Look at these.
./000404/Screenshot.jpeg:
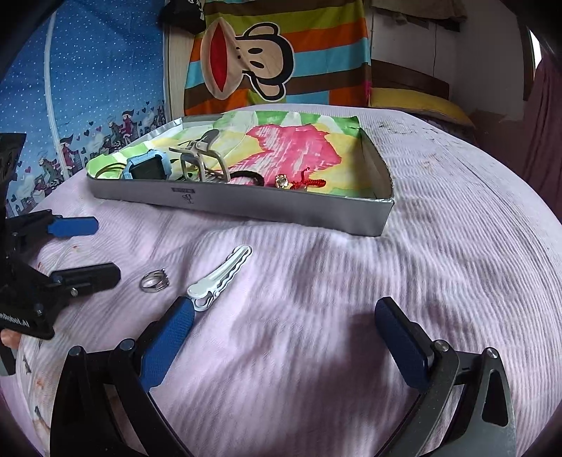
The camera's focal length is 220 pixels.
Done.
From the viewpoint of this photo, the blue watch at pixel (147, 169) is 18.7 centimeters away.
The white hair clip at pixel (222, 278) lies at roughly 12.4 centimeters from the camera.
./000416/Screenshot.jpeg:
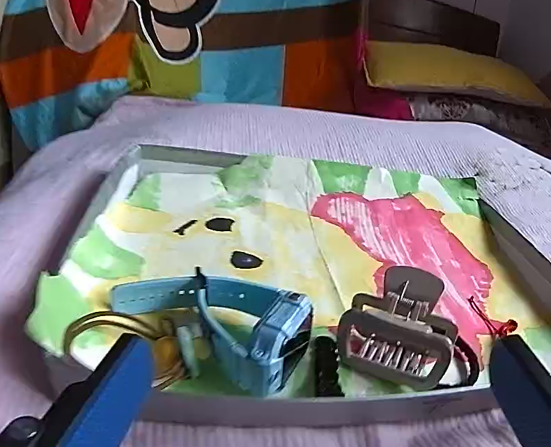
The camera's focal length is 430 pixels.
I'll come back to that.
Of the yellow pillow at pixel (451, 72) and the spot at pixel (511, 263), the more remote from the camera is the yellow pillow at pixel (451, 72).
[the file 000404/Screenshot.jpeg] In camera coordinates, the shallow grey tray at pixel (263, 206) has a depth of 15.8 centimeters.
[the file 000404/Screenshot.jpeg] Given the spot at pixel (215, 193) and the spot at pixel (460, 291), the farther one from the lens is the spot at pixel (215, 193).
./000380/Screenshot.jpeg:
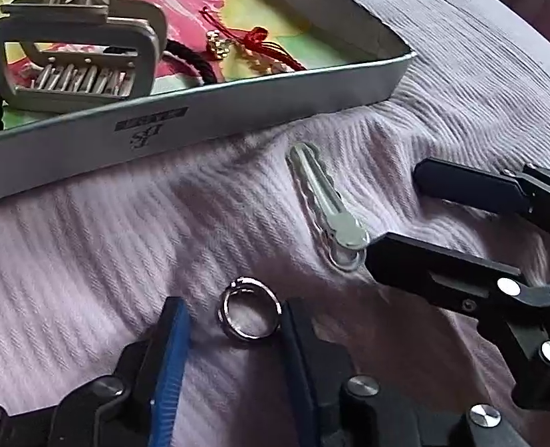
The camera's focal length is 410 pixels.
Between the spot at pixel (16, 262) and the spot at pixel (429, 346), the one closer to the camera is the spot at pixel (16, 262).
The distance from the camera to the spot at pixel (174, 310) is 10.9 centimeters.
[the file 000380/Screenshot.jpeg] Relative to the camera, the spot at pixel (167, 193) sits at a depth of 14.0 centimeters.
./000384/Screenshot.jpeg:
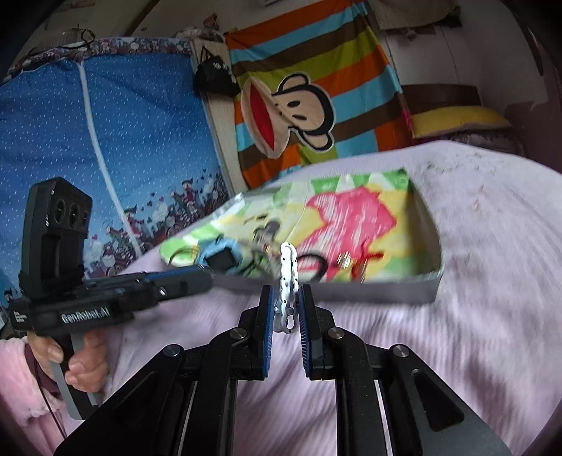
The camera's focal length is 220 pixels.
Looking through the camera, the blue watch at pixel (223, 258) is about 25.3 centimeters away.
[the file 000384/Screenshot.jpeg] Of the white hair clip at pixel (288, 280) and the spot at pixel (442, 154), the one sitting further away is the spot at pixel (442, 154).
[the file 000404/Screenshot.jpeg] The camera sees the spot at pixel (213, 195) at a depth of 16.0 centimeters.
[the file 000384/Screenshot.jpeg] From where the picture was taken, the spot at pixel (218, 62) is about 102.7 centimeters away.
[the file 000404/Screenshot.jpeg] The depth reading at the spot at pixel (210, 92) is 112.4 centimeters.
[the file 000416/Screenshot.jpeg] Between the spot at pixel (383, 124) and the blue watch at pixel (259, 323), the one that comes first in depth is the blue watch at pixel (259, 323).
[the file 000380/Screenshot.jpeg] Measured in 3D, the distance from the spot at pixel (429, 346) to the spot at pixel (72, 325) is 11.0 centimeters.
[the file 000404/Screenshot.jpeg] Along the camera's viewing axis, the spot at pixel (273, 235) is 15.1 centimeters out.
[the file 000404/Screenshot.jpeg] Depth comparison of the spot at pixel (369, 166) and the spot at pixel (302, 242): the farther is the spot at pixel (369, 166).
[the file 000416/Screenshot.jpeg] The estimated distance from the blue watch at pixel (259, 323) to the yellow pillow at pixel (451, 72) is 128.5 centimeters.
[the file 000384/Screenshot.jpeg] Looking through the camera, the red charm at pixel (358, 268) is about 20.9 centimeters away.
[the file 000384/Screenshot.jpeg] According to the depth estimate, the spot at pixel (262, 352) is 7.1 centimeters from the camera.
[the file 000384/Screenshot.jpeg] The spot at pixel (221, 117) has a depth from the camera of 132.7 centimeters.
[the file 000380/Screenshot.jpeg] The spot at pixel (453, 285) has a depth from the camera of 11.6 centimeters.
